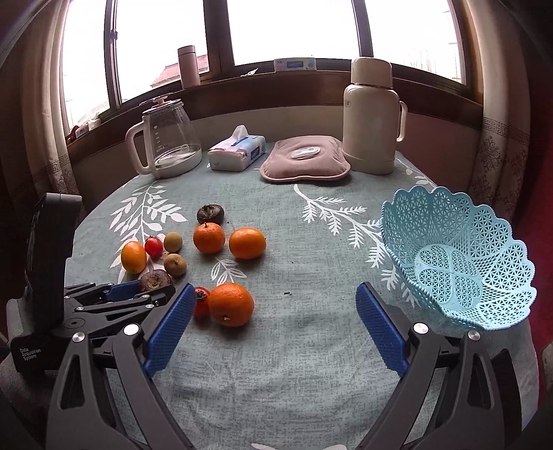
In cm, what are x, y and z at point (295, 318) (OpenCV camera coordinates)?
(1.9, 8.1, 17.6)

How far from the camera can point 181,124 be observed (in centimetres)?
46.0

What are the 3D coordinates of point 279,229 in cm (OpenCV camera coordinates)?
(0.6, 0.4, 28.0)

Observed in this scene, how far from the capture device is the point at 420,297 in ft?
0.426

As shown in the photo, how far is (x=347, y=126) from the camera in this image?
1.287 ft

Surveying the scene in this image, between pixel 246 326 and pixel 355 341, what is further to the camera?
pixel 246 326

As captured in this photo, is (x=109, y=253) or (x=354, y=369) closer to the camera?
(x=354, y=369)

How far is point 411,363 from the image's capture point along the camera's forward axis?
0.047 m

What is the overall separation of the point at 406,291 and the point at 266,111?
61.1 cm

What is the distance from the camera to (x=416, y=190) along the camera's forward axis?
0.232 meters

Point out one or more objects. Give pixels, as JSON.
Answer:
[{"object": "pale blue basket", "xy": [460, 263]}]

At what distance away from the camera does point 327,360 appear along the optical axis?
14.0cm

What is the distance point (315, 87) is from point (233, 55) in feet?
1.167

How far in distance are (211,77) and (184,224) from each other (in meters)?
0.658

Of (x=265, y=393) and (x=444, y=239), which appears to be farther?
(x=444, y=239)

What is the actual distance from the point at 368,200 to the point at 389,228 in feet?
0.386

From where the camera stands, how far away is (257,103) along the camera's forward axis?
22.68 inches

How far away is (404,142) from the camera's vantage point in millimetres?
598
